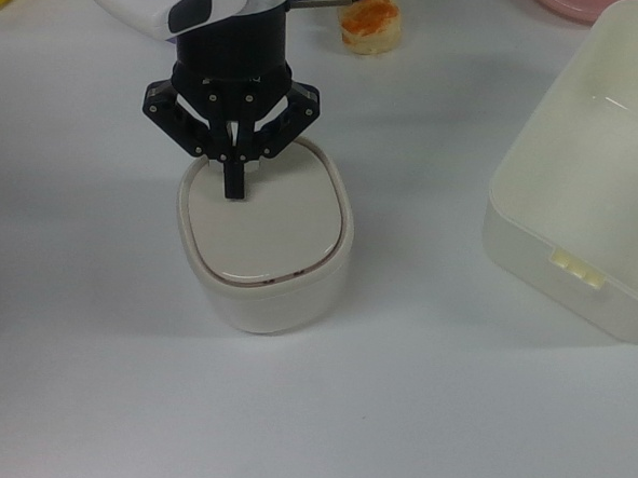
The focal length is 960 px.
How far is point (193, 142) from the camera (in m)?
0.705
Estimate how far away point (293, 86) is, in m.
0.690
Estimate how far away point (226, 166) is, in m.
0.722
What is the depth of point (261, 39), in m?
0.632
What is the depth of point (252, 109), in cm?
68.0
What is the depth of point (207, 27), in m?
0.617
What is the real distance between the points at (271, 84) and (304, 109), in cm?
3.1
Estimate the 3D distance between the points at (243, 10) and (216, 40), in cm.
3.2
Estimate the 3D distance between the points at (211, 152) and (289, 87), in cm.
8.4
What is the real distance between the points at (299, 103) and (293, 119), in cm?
1.3
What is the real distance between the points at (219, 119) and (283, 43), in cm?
7.6
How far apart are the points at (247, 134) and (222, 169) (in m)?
0.048
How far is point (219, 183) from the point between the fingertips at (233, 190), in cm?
1.7
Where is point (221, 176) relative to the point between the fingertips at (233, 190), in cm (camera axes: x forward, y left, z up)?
-1.9, 0.7, 1.1
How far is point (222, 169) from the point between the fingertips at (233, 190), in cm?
2.9
